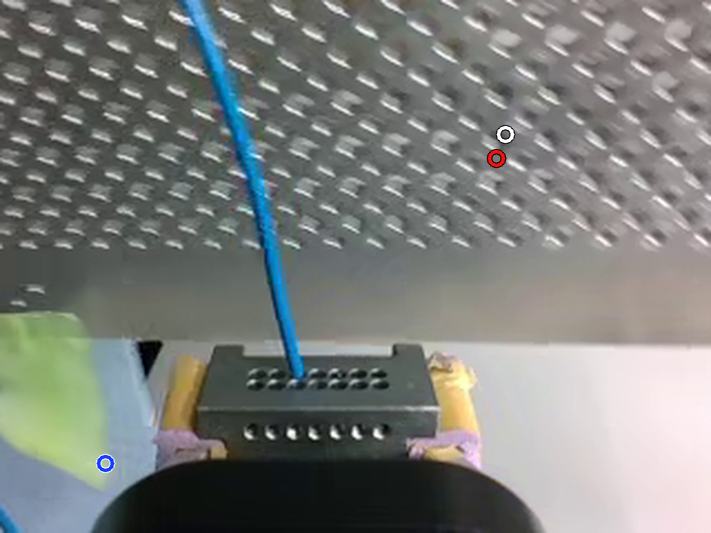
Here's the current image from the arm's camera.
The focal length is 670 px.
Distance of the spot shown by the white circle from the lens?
Maybe 0.276 metres.
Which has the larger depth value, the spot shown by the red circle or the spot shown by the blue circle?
It's the spot shown by the blue circle.
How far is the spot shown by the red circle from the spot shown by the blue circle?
Around 0.290 metres, point to point.
